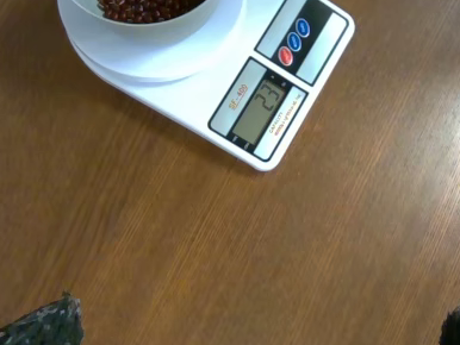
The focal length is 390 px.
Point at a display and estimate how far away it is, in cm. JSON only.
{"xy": [262, 106], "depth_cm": 30.5}
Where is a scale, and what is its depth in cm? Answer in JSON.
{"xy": [231, 80], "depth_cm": 30.2}
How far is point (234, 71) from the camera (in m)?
0.30
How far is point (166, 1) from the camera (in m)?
0.29
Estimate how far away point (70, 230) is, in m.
0.30
